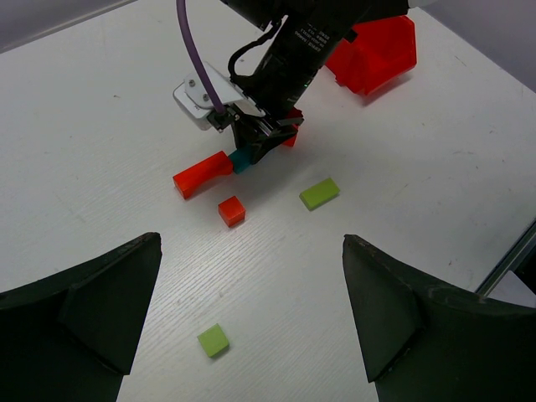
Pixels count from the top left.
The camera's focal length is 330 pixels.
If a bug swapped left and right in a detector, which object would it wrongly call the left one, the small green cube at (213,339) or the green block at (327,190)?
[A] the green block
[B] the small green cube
A

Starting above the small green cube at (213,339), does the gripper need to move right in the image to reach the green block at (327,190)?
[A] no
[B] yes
B

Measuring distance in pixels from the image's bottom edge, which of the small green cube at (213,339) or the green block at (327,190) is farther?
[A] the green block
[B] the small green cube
A

